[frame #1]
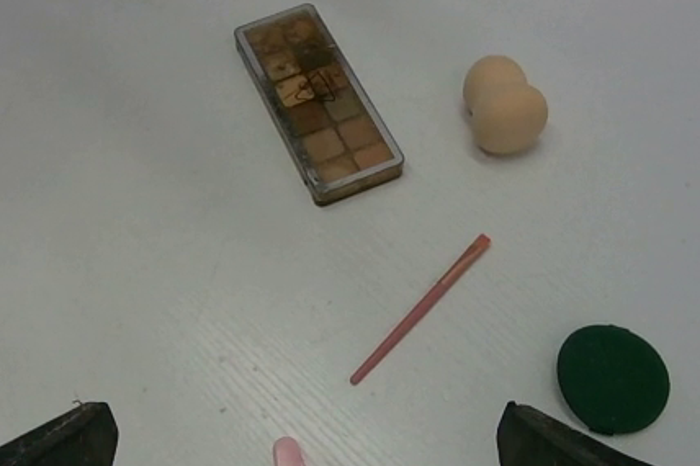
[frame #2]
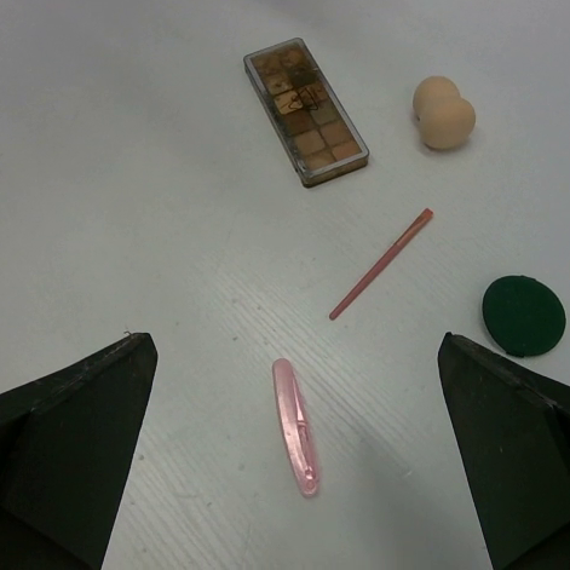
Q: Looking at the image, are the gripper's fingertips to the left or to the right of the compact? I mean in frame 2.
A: left
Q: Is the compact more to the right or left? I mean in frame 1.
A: right
